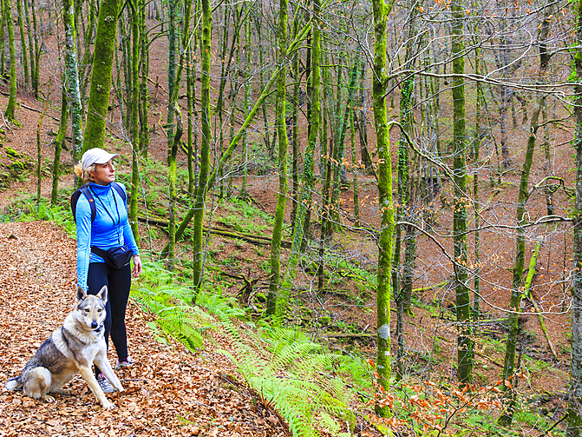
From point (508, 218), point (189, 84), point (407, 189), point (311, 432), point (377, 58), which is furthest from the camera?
point (407, 189)

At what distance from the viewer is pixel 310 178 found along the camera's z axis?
11358 millimetres

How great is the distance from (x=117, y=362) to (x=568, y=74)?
9792 mm

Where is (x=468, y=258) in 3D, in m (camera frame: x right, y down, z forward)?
(3.27, 0.73, 8.64)

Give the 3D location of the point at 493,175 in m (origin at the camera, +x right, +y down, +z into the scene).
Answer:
(4.57, -0.98, 10.61)

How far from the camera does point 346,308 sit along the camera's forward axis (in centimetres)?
1497

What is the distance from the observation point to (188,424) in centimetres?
430

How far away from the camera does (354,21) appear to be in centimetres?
627

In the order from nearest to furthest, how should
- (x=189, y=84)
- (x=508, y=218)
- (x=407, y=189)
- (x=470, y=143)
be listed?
(x=470, y=143) < (x=508, y=218) < (x=189, y=84) < (x=407, y=189)

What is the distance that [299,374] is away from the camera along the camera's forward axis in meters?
5.74

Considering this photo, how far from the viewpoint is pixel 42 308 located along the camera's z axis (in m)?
7.12

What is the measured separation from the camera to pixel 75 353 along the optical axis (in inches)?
166

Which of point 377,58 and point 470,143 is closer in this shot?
point 377,58

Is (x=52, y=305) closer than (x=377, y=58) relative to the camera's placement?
No

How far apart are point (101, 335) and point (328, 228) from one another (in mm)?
12179

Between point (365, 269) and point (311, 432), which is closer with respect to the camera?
point (311, 432)

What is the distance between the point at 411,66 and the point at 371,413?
486cm

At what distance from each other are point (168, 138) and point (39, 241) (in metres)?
13.9

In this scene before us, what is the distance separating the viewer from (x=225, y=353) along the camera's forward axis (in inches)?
221

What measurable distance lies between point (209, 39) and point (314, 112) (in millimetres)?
2796

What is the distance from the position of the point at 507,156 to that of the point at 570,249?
9.13 meters

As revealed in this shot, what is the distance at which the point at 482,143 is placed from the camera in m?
11.8

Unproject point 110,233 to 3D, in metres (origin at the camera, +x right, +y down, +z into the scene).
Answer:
(-1.71, 0.14, 4.64)
